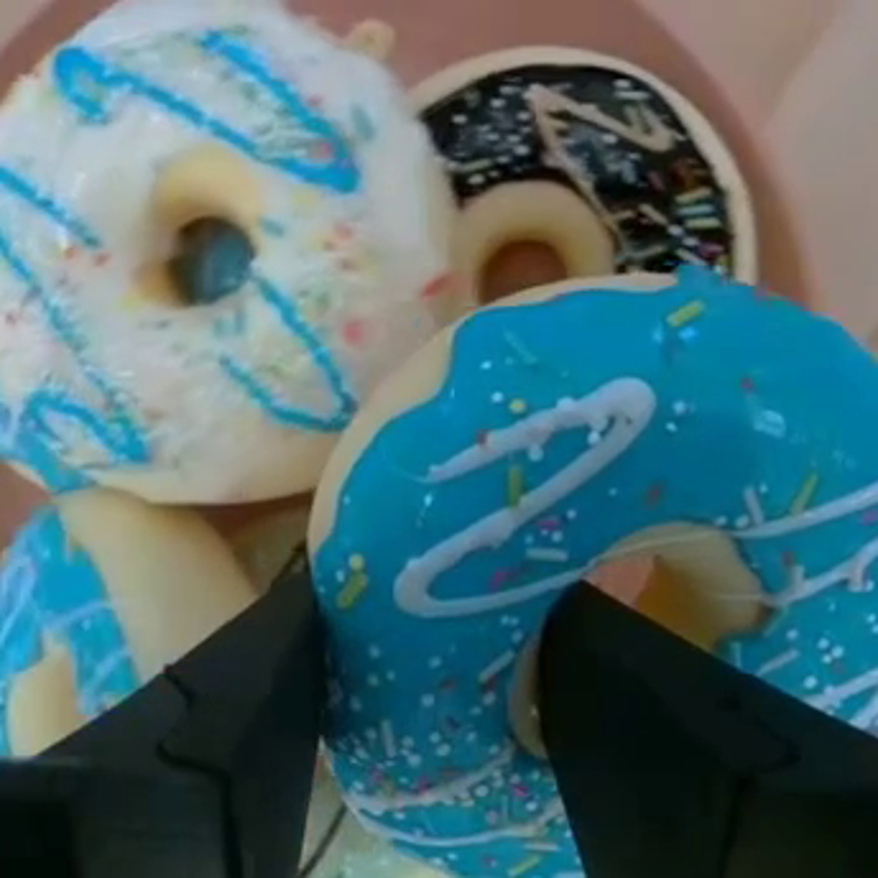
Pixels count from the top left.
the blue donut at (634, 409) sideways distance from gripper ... right by 1.6 cm
